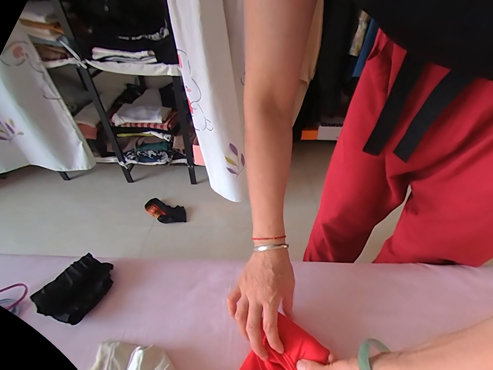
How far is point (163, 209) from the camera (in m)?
1.113
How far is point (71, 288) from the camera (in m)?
0.388
